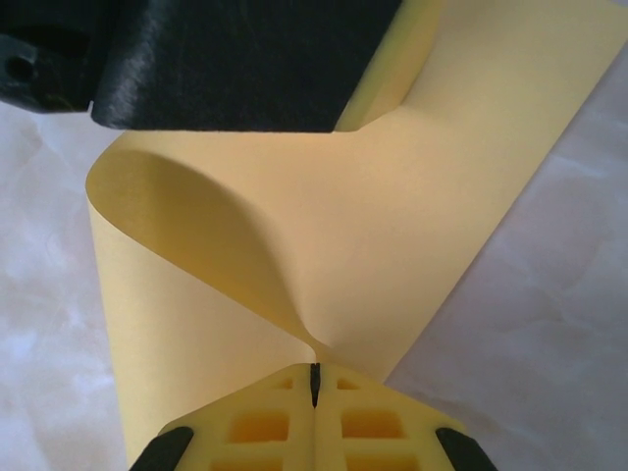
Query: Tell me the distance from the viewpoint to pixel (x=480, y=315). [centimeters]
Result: 9.4 cm
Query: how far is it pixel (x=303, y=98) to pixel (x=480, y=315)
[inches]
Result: 2.7 in
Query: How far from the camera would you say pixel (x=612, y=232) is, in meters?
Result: 0.088 m
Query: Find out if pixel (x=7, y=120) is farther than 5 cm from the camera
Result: yes
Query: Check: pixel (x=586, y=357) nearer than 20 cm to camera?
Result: yes
